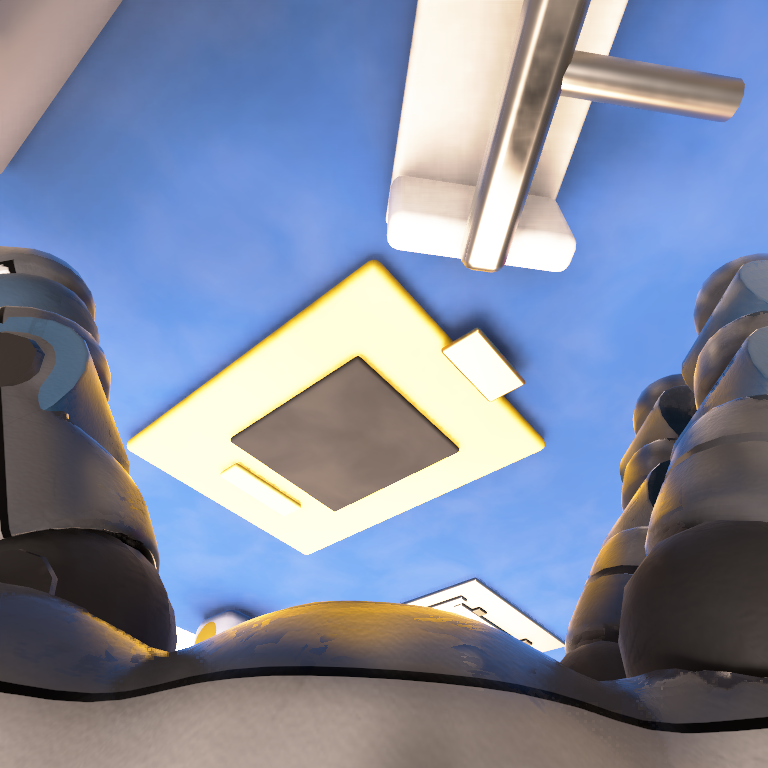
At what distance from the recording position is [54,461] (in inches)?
2.51

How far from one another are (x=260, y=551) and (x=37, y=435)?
324 mm

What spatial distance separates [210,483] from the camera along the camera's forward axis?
0.305 meters

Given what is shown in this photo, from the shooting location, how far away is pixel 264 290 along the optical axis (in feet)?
0.741

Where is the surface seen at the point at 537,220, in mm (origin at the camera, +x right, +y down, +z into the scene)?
(49, -53, 170)

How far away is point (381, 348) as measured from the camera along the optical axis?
23.5cm

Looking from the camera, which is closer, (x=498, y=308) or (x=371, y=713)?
(x=371, y=713)

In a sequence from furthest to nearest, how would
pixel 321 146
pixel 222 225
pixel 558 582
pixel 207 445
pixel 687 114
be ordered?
pixel 558 582 → pixel 207 445 → pixel 222 225 → pixel 321 146 → pixel 687 114

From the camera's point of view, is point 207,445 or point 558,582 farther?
point 558,582

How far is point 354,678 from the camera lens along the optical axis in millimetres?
33

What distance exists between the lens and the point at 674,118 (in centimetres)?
17.6

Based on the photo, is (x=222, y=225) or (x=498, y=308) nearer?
(x=222, y=225)

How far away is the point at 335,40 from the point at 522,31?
68 millimetres

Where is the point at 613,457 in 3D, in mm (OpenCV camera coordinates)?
(126, 40, 290)

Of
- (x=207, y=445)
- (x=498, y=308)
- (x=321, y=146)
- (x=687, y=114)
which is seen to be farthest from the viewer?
(x=207, y=445)

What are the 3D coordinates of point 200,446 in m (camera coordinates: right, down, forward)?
(-0.098, 0.033, 0.283)

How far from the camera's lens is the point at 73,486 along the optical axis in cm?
6.2

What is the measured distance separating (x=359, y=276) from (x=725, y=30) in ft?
0.457

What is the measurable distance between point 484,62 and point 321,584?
13.78 inches

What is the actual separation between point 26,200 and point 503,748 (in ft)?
0.792

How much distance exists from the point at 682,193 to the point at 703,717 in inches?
7.82

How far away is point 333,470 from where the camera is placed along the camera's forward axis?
287 mm

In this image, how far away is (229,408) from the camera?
0.863 feet
